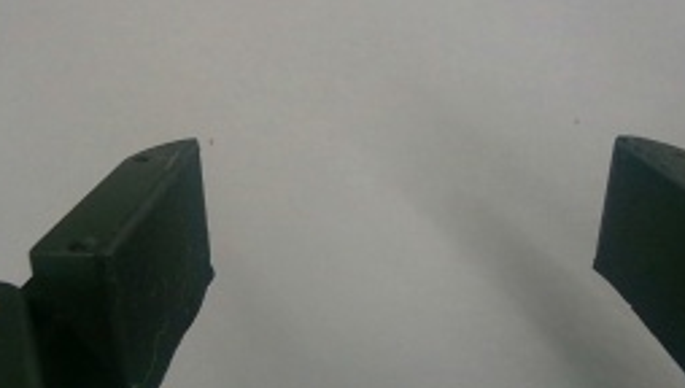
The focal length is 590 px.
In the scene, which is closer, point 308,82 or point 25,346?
point 25,346

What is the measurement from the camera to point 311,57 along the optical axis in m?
0.193

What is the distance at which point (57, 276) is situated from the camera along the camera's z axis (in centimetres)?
7.0

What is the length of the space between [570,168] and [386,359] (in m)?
0.069

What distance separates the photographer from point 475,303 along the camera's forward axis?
14.9 centimetres

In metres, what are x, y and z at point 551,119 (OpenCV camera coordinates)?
(0.057, -0.020, 0.158)

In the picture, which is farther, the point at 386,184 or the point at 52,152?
the point at 52,152

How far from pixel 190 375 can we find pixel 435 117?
0.102 m

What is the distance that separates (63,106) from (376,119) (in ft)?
0.410

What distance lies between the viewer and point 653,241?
0.284 feet

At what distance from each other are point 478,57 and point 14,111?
179mm

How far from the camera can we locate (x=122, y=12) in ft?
0.759

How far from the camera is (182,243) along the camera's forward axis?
0.298 feet

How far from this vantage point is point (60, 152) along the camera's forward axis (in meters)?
0.216

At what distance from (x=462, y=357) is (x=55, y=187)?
0.504 feet

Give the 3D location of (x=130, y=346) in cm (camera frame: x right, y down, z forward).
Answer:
(-2.6, 1.9, 7.5)

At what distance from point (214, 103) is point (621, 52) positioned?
127 millimetres

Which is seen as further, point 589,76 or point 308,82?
point 308,82

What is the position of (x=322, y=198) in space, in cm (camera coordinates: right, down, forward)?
(-0.6, 0.1, 17.4)

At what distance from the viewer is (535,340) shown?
0.141 metres

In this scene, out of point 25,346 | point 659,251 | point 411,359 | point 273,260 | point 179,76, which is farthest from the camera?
point 179,76

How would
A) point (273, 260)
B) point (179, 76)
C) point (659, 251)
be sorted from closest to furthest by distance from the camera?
point (659, 251) < point (273, 260) < point (179, 76)

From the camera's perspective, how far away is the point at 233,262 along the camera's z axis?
0.579 ft
